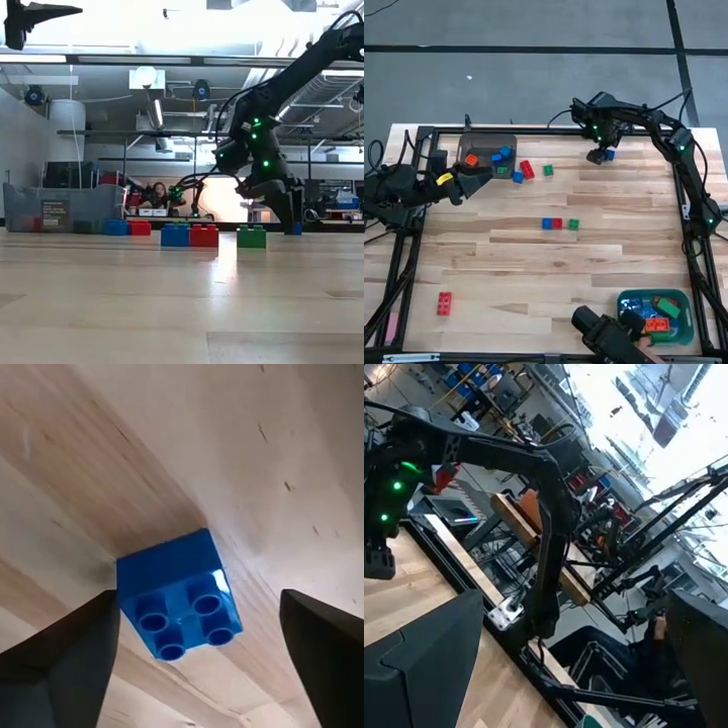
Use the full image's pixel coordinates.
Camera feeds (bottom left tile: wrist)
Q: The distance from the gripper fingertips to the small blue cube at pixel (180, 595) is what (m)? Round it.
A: Estimated at 0.02 metres.
